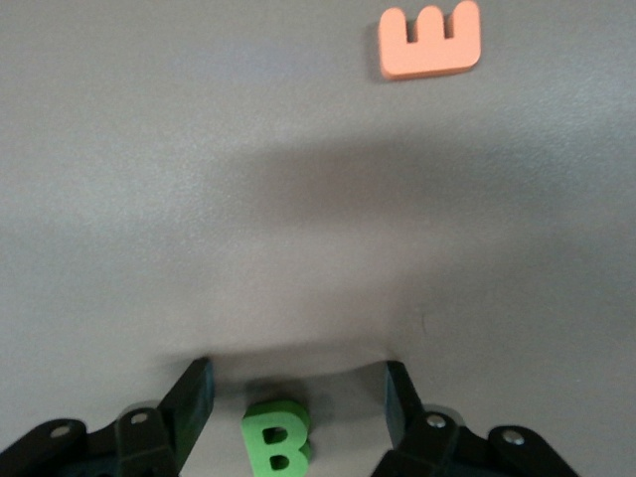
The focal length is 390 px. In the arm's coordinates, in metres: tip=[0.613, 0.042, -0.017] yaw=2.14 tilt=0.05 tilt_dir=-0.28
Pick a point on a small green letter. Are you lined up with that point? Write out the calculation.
Small green letter: at (274, 427)
Spot straight below the gripper: (296, 388)
Error right in the image ≈ -0.008 m
Error up in the image ≈ -0.010 m
Image right, in the arm's axes = (cos(yaw), sin(yaw)) = (cos(2.14), sin(2.14)) = (-0.539, 0.842)
Image up, in the arm's axes = (-sin(yaw), cos(yaw)) = (-0.842, -0.539)
Move = error right * image right + error up * image up = -0.008 * (-0.539, 0.842) + (-0.010) * (-0.842, -0.539) = (0.013, -0.001) m
Goal = tip + move = (0.613, 0.042) + (0.013, -0.001) = (0.626, 0.041) m
Length of the move = sqrt(0.013^2 + (-0.001)^2) = 0.013 m
Lined up (within 0.02 m)? 0.013 < 0.02, so yes
